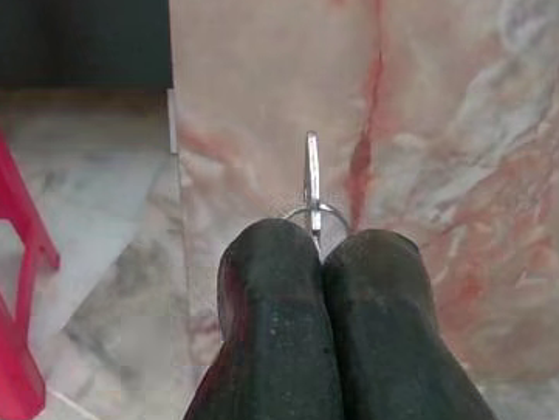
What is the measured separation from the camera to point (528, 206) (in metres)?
0.520

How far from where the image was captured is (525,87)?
444 millimetres

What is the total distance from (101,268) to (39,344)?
0.170 meters

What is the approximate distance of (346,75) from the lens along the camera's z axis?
41.8 cm

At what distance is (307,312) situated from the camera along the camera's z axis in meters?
0.072

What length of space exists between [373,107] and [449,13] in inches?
3.04

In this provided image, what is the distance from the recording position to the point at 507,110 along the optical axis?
0.454m

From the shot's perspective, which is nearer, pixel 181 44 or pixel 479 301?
pixel 181 44

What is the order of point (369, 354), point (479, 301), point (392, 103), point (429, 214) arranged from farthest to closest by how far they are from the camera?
1. point (479, 301)
2. point (429, 214)
3. point (392, 103)
4. point (369, 354)

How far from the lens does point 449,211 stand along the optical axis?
1.676 ft

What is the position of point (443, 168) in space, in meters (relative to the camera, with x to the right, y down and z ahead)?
(0.124, -0.031, 0.480)

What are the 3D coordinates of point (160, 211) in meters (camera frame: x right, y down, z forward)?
(-0.225, 0.006, 1.177)

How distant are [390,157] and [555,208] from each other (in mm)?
165

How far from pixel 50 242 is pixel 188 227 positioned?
646 millimetres

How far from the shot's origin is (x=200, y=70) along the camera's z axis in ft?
1.316

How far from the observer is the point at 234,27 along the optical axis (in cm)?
38.7

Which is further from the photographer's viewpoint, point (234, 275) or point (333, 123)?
point (333, 123)
